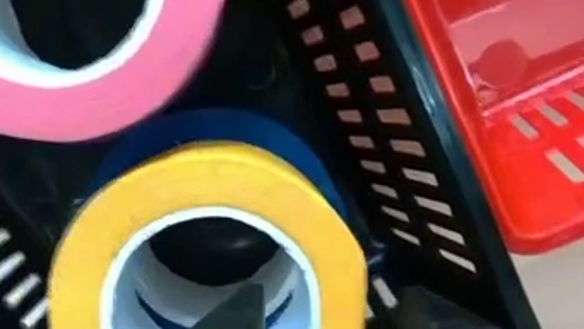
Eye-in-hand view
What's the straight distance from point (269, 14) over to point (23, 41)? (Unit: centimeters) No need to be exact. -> 6 centimeters
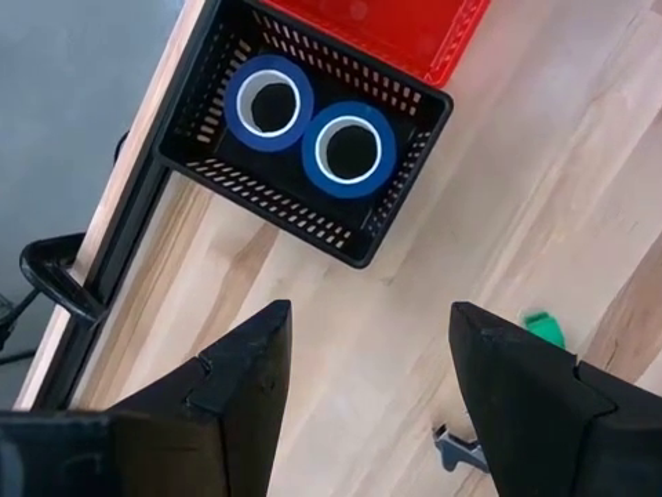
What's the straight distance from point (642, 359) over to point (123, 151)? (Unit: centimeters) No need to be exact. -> 40 centimeters
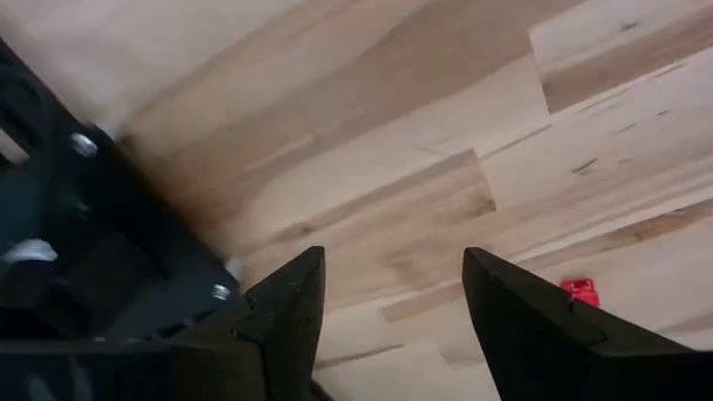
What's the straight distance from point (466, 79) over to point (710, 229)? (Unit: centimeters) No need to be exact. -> 18 centimeters
